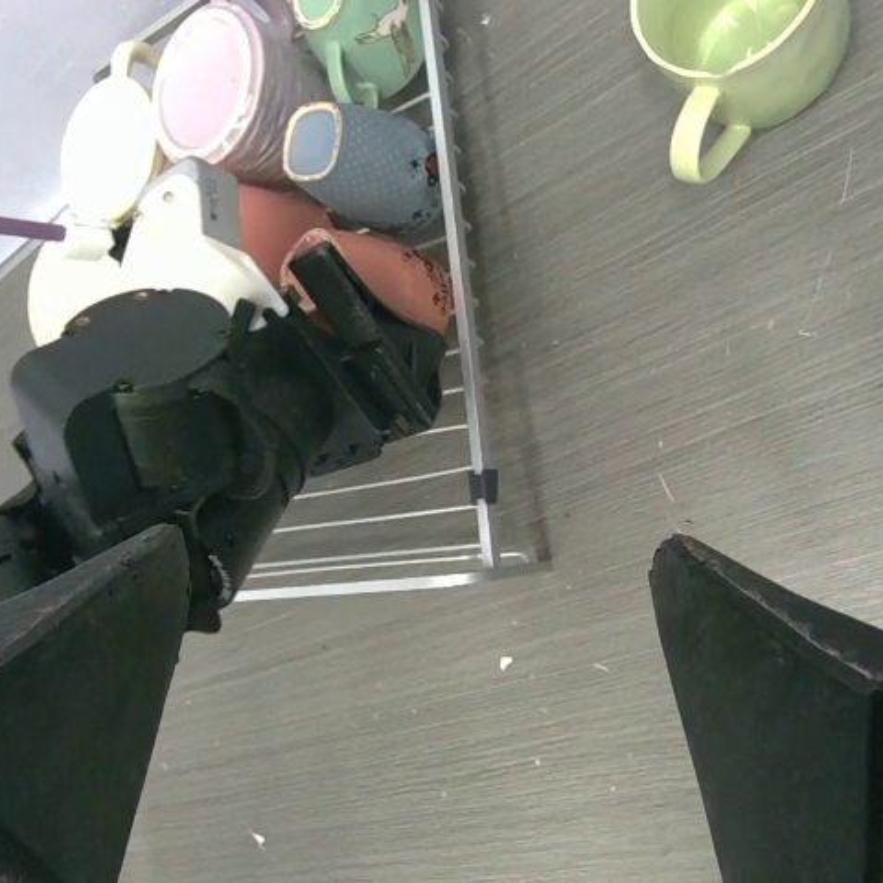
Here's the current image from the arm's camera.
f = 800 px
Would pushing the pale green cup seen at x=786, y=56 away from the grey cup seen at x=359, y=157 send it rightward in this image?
Yes

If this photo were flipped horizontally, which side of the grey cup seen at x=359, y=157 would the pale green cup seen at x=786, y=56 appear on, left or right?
Left

